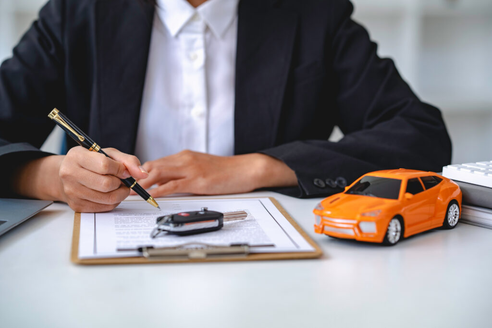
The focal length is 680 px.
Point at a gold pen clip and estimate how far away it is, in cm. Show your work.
Pixel: (63, 123)
Edges: (50, 112), (83, 140)
Apparent size = √((83 − 50)² + (140 − 112)²) = 43 px
Physical size ≈ 4.4 cm
Distance from the camera = focal length × physical size ÷ apparent size = 680 × 4.4 ÷ 43 = 69.6 cm
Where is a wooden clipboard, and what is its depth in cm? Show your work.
Pixel: (226, 258)
Edges: (70, 254), (318, 246)
Apparent size = √((318 − 70)² + (254 − 246)²) = 248 px
Physical size ≈ 20.9 cm
Distance from the camera = focal length × physical size ÷ apparent size = 680 × 20.9 ÷ 248 = 57.3 cm
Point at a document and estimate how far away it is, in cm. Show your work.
Pixel: (143, 221)
Edges: (80, 231), (293, 227)
Apparent size = √((293 − 80)² + (231 − 227)²) = 213 px
Physical size ≈ 19.8 cm
Distance from the camera = focal length × physical size ÷ apparent size = 680 × 19.8 ÷ 213 = 63.2 cm
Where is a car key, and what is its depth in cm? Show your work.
Pixel: (195, 222)
Edges: (153, 228), (247, 214)
Apparent size = √((247 − 153)² + (228 − 214)²) = 95 px
Physical size ≈ 8.4 cm
Distance from the camera = focal length × physical size ÷ apparent size = 680 × 8.4 ÷ 95 = 60.1 cm
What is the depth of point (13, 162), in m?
0.828
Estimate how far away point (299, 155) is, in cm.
87.5
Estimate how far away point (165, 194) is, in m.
0.818
